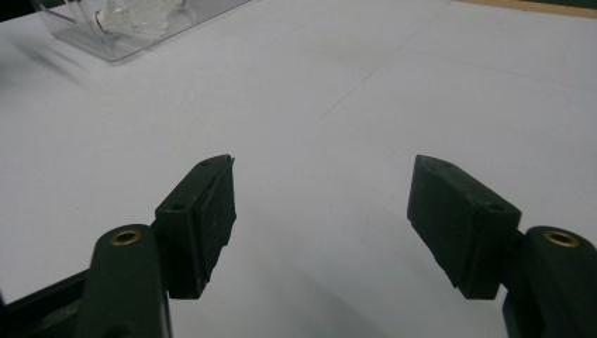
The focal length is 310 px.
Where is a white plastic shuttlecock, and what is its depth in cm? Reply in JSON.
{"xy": [133, 17], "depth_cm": 30.4}
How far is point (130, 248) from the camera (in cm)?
6.4
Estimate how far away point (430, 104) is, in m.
0.23
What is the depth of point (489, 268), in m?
0.07
